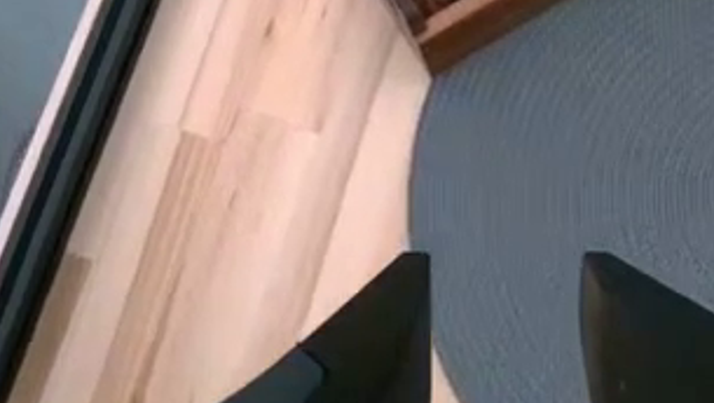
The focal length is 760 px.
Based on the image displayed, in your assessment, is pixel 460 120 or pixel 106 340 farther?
pixel 106 340

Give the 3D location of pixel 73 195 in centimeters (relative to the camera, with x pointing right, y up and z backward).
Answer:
(-14.4, 0.4, -40.6)

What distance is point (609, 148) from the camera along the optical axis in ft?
1.156

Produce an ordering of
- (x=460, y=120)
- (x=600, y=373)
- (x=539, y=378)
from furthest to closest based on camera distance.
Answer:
(x=460, y=120), (x=539, y=378), (x=600, y=373)

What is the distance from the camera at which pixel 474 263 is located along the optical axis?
0.359 meters

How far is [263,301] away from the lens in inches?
14.98

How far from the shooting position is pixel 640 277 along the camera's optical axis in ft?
0.308

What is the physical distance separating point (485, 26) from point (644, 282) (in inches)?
10.83

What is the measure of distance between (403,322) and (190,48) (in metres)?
0.350

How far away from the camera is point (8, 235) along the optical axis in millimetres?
398

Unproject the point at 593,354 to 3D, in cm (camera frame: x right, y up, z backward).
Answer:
(3.1, -2.0, -9.8)

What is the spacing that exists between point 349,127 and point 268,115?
0.043m

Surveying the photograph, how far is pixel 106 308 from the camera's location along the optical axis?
39.7cm

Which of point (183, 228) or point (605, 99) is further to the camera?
point (183, 228)

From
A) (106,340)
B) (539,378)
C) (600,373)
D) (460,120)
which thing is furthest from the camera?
(106,340)

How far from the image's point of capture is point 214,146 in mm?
396

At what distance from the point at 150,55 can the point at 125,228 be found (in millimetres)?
92

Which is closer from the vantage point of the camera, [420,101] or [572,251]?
[572,251]

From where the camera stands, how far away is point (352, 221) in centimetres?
37.6

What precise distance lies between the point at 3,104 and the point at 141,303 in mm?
1144

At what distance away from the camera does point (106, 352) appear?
394 mm

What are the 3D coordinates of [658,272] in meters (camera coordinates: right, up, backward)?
(0.140, -0.033, -0.341)

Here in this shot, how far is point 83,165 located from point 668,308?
1.198 feet
